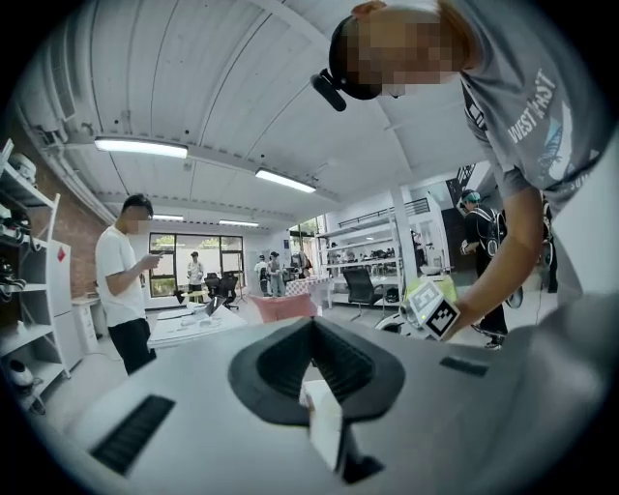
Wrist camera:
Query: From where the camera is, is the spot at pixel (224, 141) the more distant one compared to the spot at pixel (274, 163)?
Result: nope
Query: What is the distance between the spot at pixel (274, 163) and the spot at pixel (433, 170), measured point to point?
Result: 3.12 meters
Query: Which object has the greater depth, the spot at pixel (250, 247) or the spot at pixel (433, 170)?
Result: the spot at pixel (250, 247)
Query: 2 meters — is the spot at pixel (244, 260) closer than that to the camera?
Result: nope
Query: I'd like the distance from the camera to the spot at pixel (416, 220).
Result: 6.68 meters
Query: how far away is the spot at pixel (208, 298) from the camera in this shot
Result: 4.14 meters
